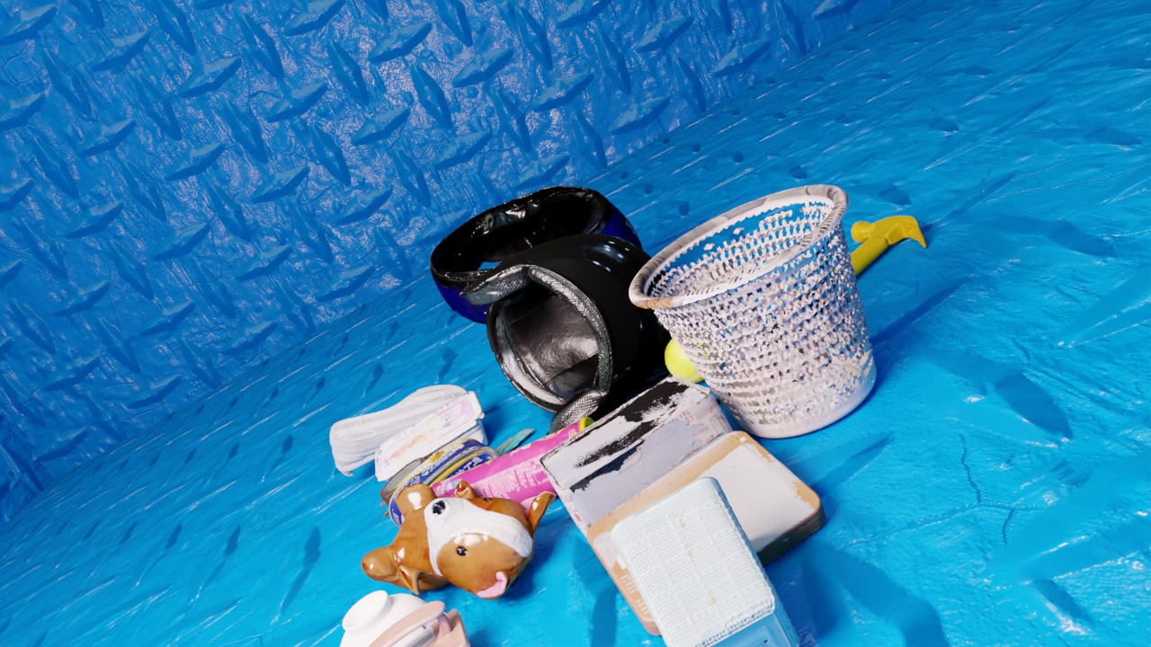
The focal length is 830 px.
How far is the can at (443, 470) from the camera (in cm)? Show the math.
Edges: (387, 515), (487, 445)
True size ~ 15.3 cm
Apparent size = sqrt((487 - 387)**2 + (515 - 445)**2) = 122 px
Depth = focal length * true size / apparent size = 830 * 15.3 / 122 = 104.1 cm
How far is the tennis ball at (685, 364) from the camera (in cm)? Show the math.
Edges: (669, 340), (701, 382)
True size ~ 6.5 cm
Apparent size = sqrt((701 - 669)**2 + (382 - 340)**2) = 53 px
Depth = focal length * true size / apparent size = 830 * 6.5 / 53 = 101.8 cm
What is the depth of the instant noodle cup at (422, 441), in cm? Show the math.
Edges: (374, 459), (484, 414)
True size ~ 17.4 cm
Apparent size = sqrt((484 - 374)**2 + (459 - 414)**2) = 119 px
Depth = focal length * true size / apparent size = 830 * 17.4 / 119 = 121.4 cm
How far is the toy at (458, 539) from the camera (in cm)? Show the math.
Edges: (362, 566), (554, 496)
True size ~ 21.2 cm
Apparent size = sqrt((554 - 362)**2 + (566 - 496)**2) = 204 px
Depth = focal length * true size / apparent size = 830 * 21.2 / 204 = 86.3 cm
